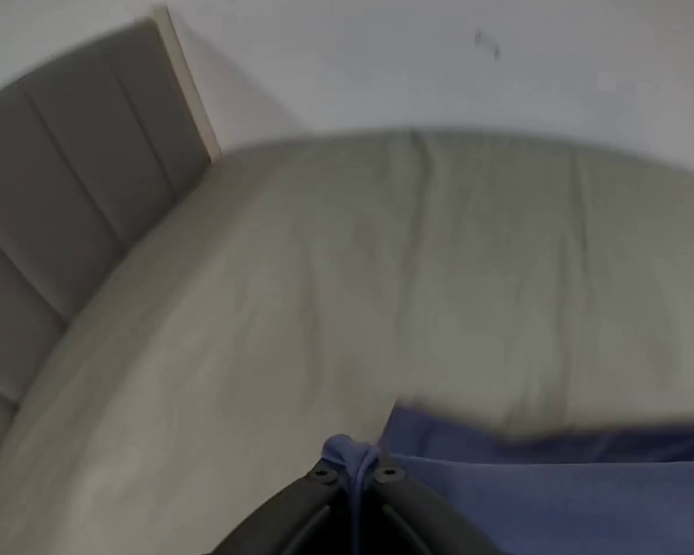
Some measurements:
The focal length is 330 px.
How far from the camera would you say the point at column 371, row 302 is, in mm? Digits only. 266
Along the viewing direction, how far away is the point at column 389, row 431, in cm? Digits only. 18.6
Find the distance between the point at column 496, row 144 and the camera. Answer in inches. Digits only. 17.4
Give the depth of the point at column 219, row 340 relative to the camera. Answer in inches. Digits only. 10.4
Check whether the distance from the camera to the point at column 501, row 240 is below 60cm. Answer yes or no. Yes.
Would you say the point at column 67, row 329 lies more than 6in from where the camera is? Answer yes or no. Yes.
